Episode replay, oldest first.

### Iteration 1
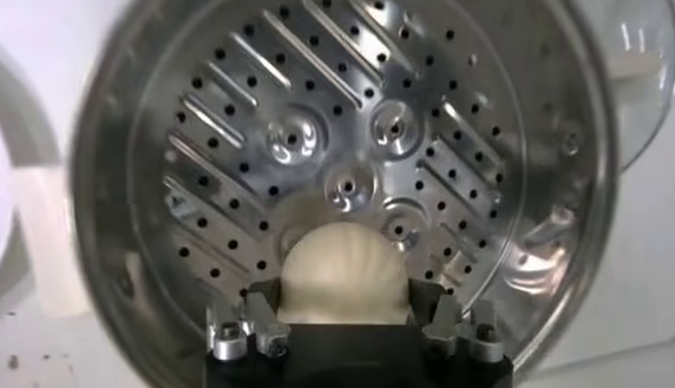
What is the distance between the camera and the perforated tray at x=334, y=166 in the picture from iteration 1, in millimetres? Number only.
259

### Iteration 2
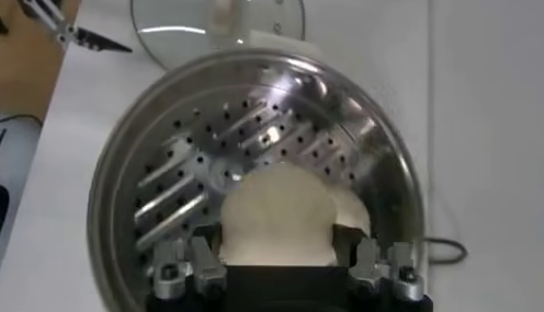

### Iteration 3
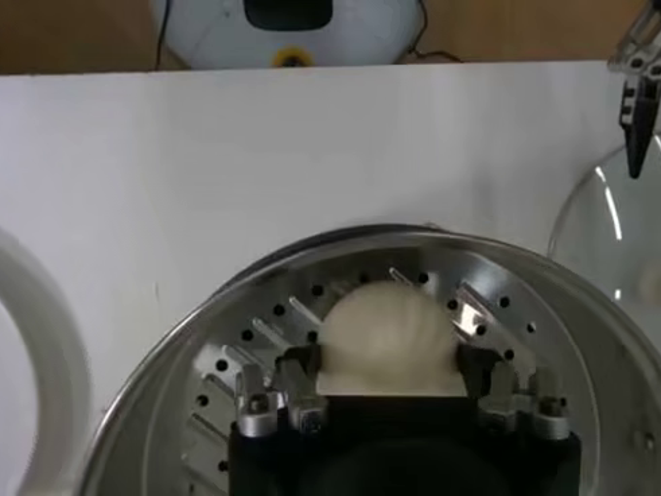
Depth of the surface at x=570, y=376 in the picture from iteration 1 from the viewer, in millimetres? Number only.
520

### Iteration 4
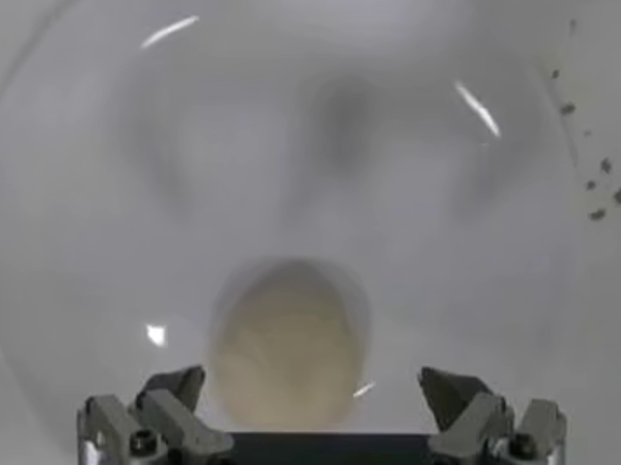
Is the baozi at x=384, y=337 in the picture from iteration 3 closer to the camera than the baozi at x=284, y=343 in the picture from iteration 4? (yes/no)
Yes
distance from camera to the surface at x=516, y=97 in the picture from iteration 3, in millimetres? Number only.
397
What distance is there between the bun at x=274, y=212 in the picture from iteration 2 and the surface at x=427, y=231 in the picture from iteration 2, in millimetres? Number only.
451
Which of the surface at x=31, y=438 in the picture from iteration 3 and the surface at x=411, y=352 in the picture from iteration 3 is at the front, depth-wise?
surface at x=411, y=352 in the picture from iteration 3
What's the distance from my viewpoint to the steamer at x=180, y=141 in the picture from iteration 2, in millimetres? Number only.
369
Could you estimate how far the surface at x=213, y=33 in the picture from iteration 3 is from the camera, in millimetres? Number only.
847
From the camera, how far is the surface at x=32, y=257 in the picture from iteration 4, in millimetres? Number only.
297
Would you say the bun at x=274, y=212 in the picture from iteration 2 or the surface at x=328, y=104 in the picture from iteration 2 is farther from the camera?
surface at x=328, y=104 in the picture from iteration 2
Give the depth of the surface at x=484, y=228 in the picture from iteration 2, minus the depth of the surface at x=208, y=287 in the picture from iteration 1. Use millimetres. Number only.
237
